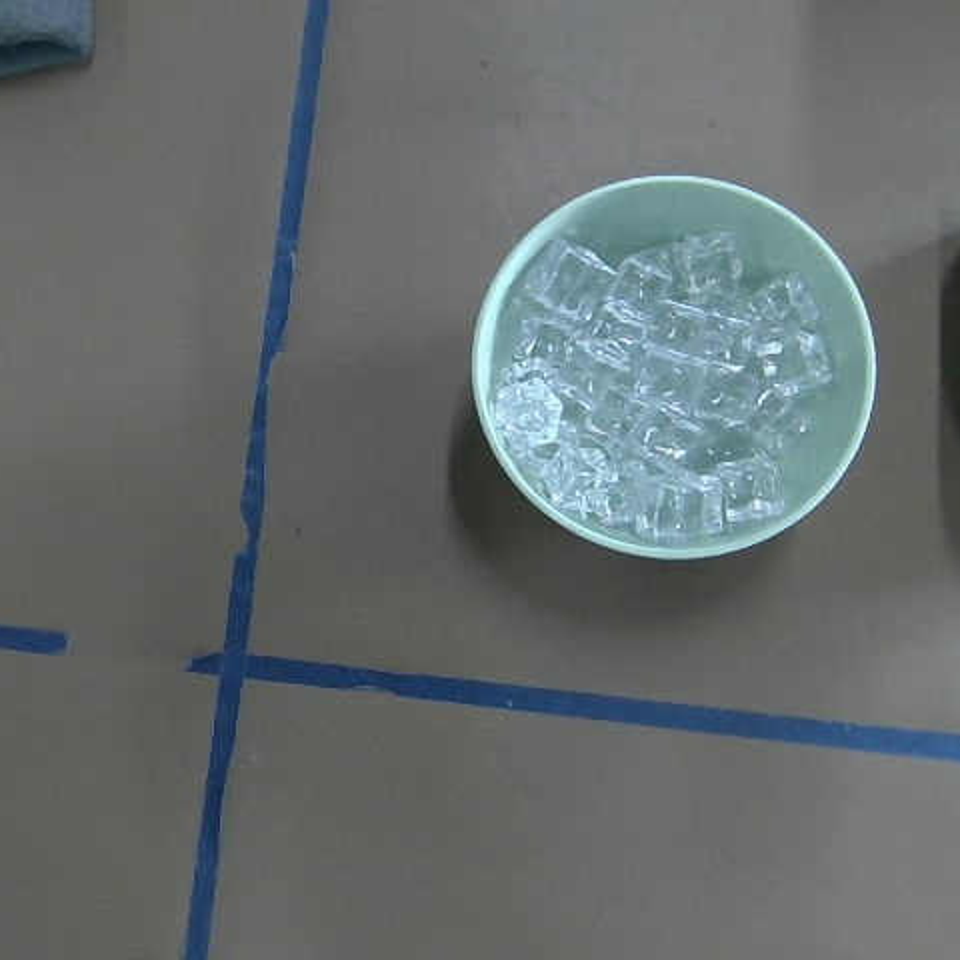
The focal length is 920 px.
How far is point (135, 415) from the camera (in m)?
0.40
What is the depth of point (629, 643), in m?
0.37
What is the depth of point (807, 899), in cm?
34.8
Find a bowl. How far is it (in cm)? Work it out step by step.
Location: (623, 219)
Edges: (473, 368), (875, 368)
Size in the image = 875 - 473 = 402 px
True size ~ 13.7 cm
Distance = focal length * true size / size in the image = 920 * 13.7 / 402 = 31.4 cm
